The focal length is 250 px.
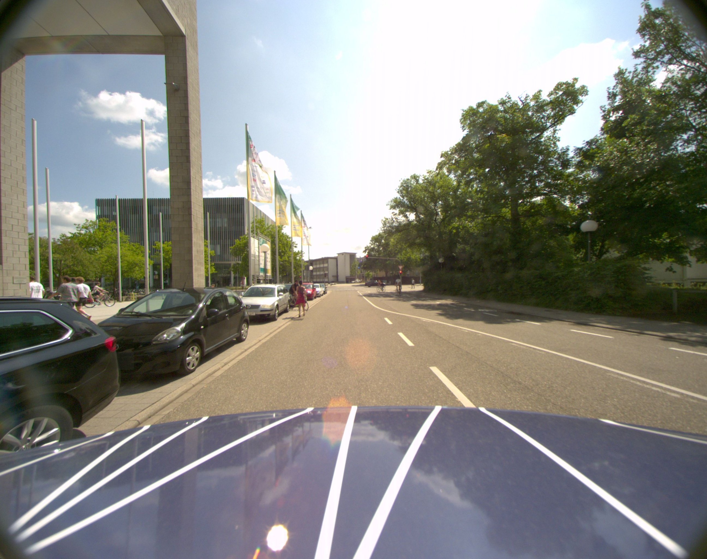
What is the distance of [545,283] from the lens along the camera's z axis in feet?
40.5

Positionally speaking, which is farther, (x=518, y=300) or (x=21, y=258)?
(x=518, y=300)

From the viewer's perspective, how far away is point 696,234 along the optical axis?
32.8ft

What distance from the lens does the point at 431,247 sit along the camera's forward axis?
32.6 m

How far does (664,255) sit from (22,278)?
25.7 metres

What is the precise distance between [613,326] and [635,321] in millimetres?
1693

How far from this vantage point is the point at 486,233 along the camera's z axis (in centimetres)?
1891

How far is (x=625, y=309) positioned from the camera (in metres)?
9.13

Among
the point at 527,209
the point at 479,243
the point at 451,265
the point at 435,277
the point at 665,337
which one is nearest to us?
the point at 665,337

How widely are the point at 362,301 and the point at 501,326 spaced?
1230 cm

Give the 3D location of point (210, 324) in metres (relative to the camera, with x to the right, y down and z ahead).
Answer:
(-2.72, 0.80, 4.66)

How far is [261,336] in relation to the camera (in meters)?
7.83

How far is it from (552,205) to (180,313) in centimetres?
2267

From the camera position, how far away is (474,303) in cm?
1670

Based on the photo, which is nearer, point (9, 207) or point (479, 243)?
point (9, 207)

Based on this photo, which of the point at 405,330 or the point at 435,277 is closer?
the point at 405,330

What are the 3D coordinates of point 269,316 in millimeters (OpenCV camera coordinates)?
(-3279, 1294, 9478)

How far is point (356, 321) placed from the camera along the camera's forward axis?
1024 centimetres

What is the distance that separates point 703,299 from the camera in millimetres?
9378

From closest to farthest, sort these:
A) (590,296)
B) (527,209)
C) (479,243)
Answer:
(590,296) < (479,243) < (527,209)

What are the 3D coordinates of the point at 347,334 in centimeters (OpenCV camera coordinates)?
(-25, 164, 781)

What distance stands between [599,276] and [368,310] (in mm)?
9943

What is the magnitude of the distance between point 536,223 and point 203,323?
2531cm
